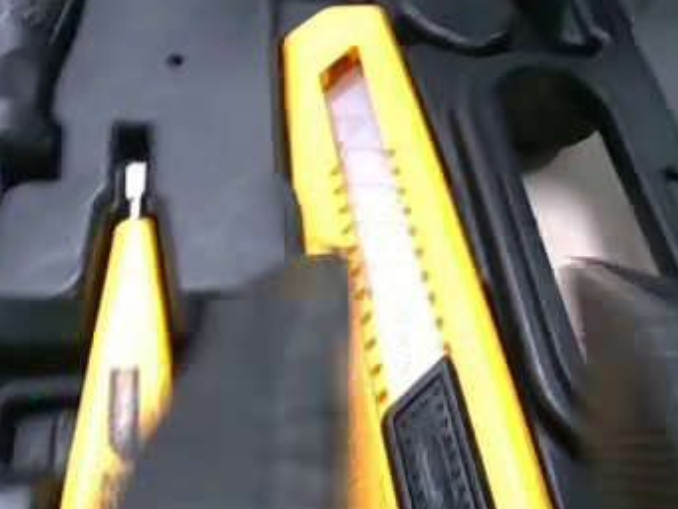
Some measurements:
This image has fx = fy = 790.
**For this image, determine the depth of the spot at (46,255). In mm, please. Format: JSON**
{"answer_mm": 131}

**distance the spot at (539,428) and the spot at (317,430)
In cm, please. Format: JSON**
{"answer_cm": 7.4}

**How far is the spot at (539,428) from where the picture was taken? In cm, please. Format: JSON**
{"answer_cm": 12.6}

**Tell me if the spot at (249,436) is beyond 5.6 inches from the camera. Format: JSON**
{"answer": false}

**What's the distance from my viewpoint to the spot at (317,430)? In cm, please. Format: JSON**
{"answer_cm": 6.2}

